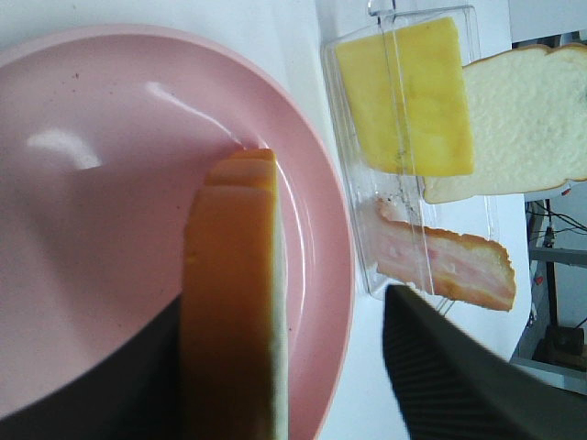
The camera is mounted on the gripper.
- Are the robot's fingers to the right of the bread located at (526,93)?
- No
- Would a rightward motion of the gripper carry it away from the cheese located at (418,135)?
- No
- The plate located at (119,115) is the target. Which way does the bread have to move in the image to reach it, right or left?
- Left
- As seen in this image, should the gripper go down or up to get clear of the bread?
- Down
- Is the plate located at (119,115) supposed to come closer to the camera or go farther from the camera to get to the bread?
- Farther
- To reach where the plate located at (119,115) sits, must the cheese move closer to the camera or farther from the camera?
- Closer
